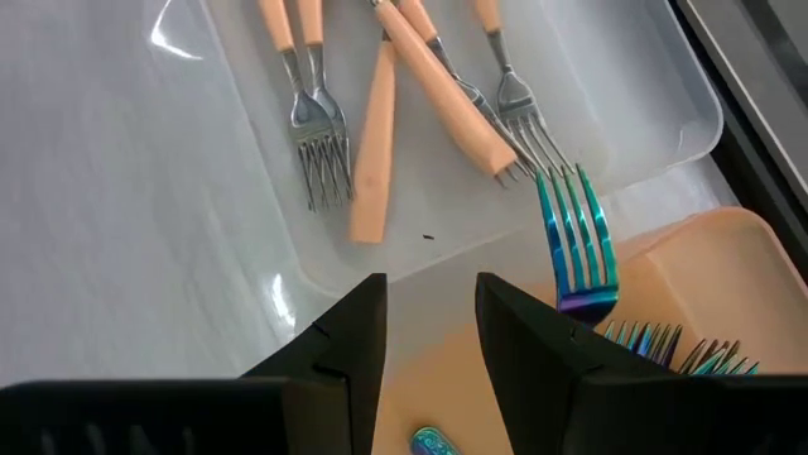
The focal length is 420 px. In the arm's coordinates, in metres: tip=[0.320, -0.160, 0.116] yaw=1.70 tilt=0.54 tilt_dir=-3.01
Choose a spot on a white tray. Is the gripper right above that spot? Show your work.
White tray: pixel (604, 58)
Where the gripper would land: (422, 301)
Error right in the image ≈ 0.100 m
Error up in the image ≈ 0.131 m
Image right, in the arm's axes = (cos(yaw), sin(yaw)) = (cos(1.70), sin(1.70)) = (-0.129, 0.992)
Image up, in the arm's axes = (-sin(yaw), cos(yaw)) = (-0.992, -0.129)
Move = error right · image right + error up · image up = 0.100 · (-0.129, 0.992) + 0.131 · (-0.992, -0.129) = (-0.143, 0.082) m
Target = tip + move = (0.320, -0.160) + (-0.143, 0.082) = (0.177, -0.078) m
Distance to move = √((-0.143)² + 0.082²) = 0.165 m
Lined up (within 0.02 m)? 0.165 ≥ 0.02, so no
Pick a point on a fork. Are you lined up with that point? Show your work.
Fork: pixel (585, 296)
Where the gripper would land: (422, 301)
Error right in the image ≈ 0.060 m
Error up in the image ≈ 0.001 m
Image right, in the arm's axes = (cos(yaw), sin(yaw)) = (cos(1.70), sin(1.70)) = (-0.129, 0.992)
Image up, in the arm's axes = (-sin(yaw), cos(yaw)) = (-0.992, -0.129)
Move = error right · image right + error up · image up = 0.060 · (-0.129, 0.992) + 0.001 · (-0.992, -0.129) = (-0.009, 0.059) m
Target = tip + move = (0.320, -0.160) + (-0.009, 0.059) = (0.311, -0.101) m
Distance to move = √((-0.009)² + 0.059²) = 0.060 m
Lined up (within 0.02 m)? 0.060 ≥ 0.02, so no
